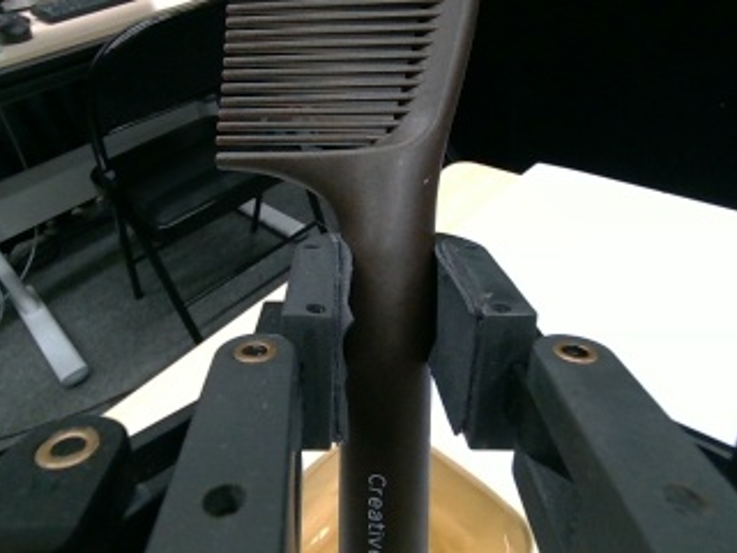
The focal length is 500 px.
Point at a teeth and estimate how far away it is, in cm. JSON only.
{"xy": [323, 56], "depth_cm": 9.7}
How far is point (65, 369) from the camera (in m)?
1.249
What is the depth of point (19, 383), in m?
1.283
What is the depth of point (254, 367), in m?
0.069
